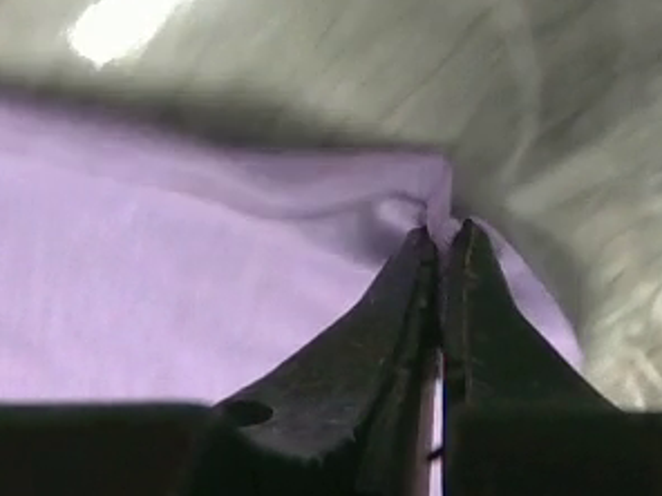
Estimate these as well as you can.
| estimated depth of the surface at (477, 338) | 3.8 in |
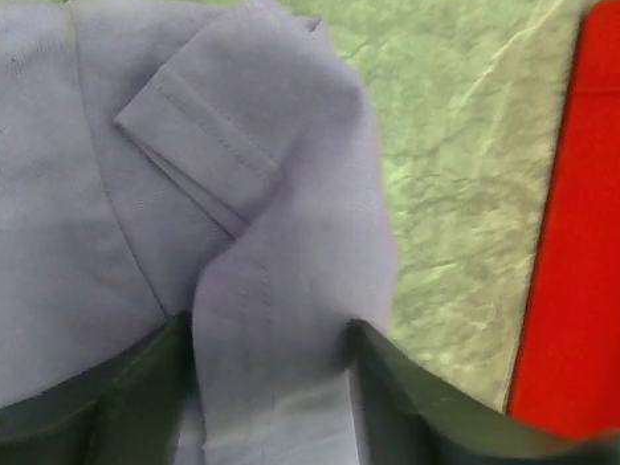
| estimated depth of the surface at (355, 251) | 5.8 in |
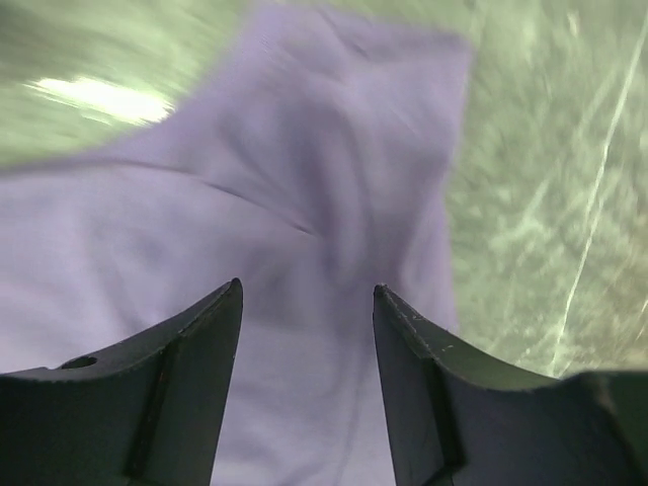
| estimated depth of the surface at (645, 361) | 10.8 in |
